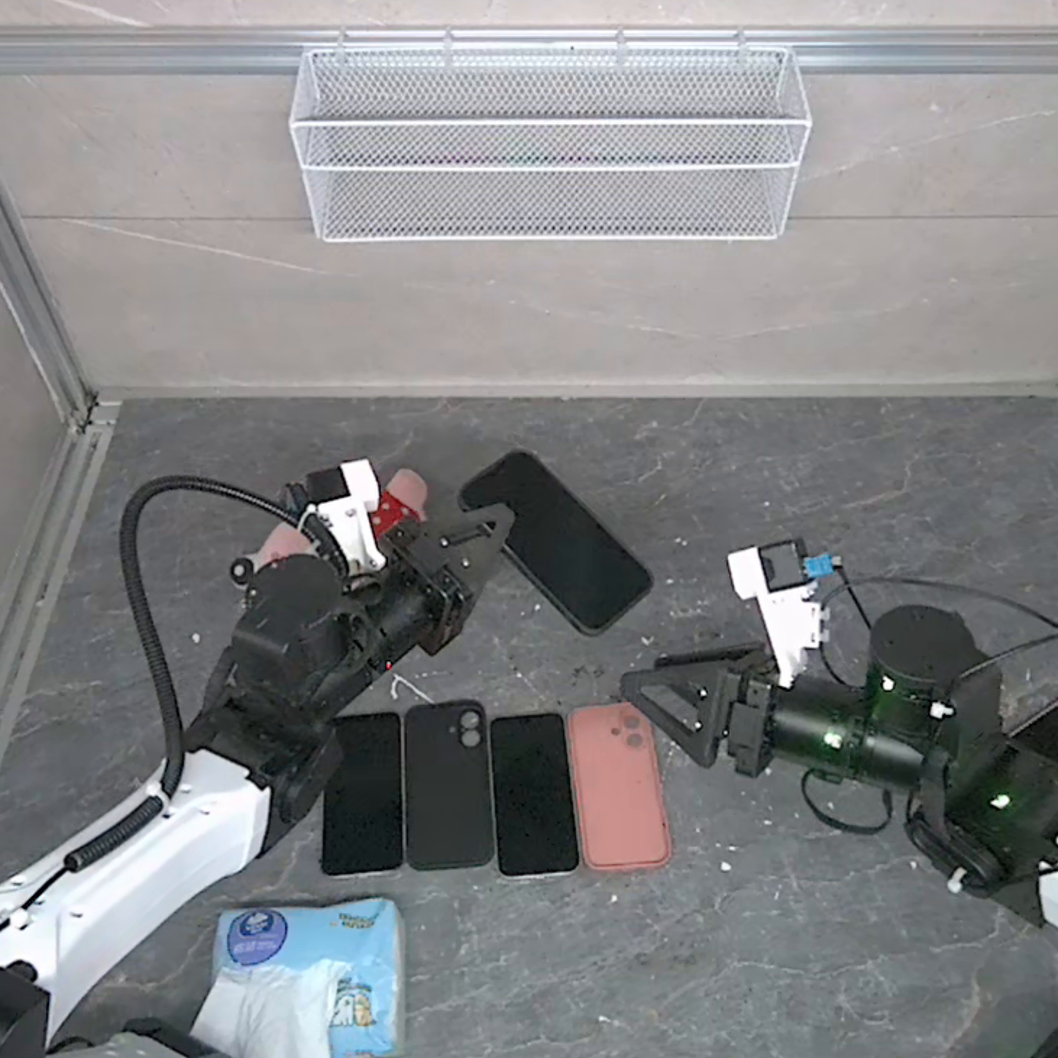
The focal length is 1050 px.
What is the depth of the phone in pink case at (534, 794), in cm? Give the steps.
Actual size ~ 13.8 cm
Edges: (531, 715), (538, 874)
Apparent size = sqrt((538 - 531)**2 + (874 - 715)**2) = 159 px
Distance from the camera = focal length * actual size / apparent size = 1050 * 13.8 / 159 = 91.1 cm
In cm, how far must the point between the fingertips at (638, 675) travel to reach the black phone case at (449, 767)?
27.0
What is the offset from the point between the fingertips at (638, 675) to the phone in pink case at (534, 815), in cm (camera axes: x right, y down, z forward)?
-7.2, 15.2, 17.3
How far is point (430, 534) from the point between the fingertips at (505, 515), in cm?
6.9
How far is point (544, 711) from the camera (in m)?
0.968
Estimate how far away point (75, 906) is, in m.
0.478
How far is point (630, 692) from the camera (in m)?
0.699
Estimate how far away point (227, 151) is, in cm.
103.0
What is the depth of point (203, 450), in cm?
118.1
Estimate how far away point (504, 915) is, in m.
0.855
